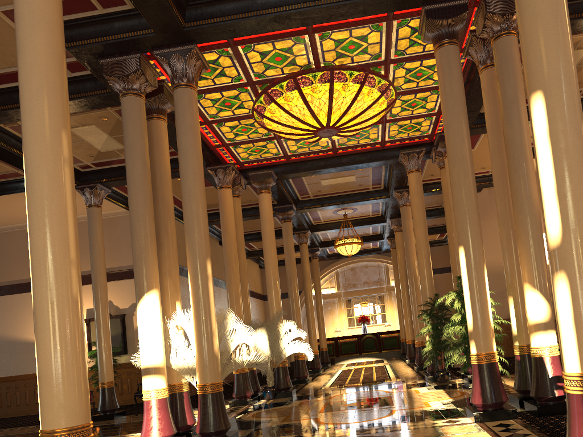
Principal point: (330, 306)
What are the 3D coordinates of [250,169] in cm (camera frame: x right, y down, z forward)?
(-222, -371, 1336)

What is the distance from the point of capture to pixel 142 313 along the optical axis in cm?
724

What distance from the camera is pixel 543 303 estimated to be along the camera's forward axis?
676 centimetres

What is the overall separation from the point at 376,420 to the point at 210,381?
262cm

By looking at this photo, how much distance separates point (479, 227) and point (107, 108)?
287 inches

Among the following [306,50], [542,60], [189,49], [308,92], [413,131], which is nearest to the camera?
[542,60]

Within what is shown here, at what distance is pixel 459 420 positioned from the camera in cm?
700

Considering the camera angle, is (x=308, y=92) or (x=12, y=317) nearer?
(x=308, y=92)

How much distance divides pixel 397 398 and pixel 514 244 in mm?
3922

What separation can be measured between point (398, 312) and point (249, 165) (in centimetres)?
1285

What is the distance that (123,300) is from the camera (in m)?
16.0

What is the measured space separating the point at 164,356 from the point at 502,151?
6027 mm

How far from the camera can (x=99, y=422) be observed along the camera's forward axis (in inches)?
463

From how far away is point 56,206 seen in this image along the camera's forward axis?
12.6 feet

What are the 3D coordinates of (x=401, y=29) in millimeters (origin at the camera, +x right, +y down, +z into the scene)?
(1077, -4477, 7987)

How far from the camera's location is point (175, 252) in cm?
823

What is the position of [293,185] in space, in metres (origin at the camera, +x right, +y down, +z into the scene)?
(-1.19, -3.75, 15.28)

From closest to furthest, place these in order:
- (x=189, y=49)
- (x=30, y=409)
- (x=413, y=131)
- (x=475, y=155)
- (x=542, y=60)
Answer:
1. (x=542, y=60)
2. (x=189, y=49)
3. (x=413, y=131)
4. (x=475, y=155)
5. (x=30, y=409)

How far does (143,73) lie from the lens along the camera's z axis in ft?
24.3

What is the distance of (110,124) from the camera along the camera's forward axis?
10.1 metres

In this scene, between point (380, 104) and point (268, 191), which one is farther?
point (268, 191)

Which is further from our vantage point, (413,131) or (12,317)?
(12,317)

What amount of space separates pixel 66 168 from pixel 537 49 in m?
3.69
